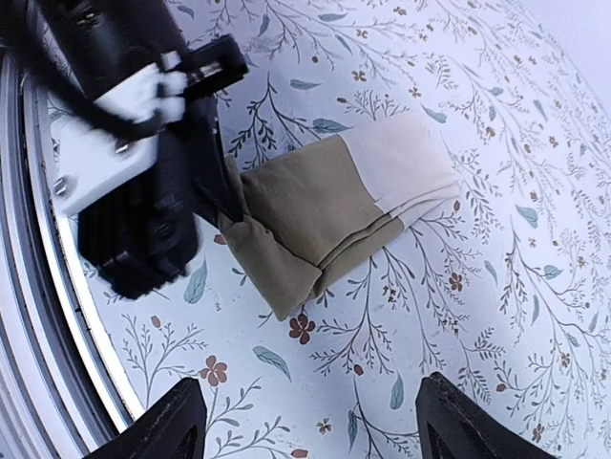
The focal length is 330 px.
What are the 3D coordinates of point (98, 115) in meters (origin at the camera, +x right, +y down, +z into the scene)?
(-0.060, -0.032, 0.076)

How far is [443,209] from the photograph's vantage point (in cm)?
24.4

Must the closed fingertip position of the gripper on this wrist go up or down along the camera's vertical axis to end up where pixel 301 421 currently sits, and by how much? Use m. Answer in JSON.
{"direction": "down", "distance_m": 0.074}

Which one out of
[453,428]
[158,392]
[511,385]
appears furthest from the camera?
[511,385]

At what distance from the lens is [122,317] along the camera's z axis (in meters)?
0.184

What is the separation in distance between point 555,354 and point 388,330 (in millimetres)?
185

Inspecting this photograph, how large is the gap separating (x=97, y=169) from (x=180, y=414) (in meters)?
0.071

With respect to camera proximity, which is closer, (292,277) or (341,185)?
(292,277)

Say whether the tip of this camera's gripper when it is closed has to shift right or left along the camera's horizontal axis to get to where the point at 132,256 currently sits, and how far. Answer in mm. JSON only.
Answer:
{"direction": "left", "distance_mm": 43}

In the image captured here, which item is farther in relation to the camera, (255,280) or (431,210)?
(431,210)

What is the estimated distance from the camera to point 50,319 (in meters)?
0.182

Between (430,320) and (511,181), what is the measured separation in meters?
0.161

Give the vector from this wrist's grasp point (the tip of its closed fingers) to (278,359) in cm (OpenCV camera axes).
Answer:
(-2.0, 3.2, 10.2)

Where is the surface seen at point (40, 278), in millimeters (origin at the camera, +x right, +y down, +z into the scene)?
(-206, 40, 191)

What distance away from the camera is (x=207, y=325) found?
0.635ft

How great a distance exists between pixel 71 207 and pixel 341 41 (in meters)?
0.282

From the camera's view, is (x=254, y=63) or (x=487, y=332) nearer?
(x=487, y=332)

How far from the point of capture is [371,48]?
279 millimetres

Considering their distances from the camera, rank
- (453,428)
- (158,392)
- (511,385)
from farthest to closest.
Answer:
(511,385) → (158,392) → (453,428)

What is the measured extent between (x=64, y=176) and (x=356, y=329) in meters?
0.188

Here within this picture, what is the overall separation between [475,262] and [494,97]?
19.2 centimetres

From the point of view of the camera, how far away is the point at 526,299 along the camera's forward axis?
9.31 inches

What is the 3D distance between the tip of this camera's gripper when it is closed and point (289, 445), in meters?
0.126

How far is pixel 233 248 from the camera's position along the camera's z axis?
0.191 meters

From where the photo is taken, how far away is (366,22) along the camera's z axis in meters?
0.290

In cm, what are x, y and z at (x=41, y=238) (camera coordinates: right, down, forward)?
(-21.5, 0.9, 20.2)

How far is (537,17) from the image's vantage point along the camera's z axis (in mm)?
392
